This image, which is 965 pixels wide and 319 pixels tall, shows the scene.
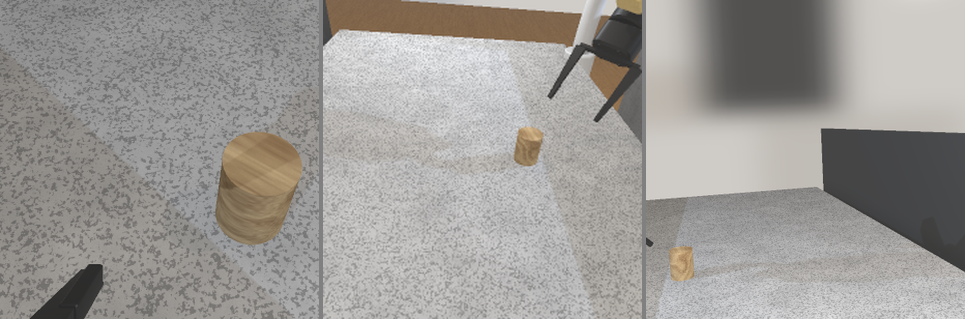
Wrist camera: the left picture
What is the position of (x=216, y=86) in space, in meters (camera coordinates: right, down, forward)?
(0.043, -0.054, 0.335)

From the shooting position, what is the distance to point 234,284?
24.2 centimetres

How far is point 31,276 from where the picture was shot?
250mm

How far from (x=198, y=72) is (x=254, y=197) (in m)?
0.153

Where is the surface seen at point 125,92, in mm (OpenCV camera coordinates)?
(-23, -48, 333)

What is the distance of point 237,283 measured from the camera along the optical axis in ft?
0.796

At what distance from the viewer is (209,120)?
315 millimetres

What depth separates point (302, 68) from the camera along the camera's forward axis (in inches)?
13.62

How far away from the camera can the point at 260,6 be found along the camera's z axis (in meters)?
0.396

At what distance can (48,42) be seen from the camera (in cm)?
36.7

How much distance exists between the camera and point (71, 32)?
1.229 feet

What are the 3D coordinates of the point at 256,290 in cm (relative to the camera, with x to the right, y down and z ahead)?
(5.2, 7.0, 23.9)

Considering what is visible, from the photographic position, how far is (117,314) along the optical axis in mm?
236
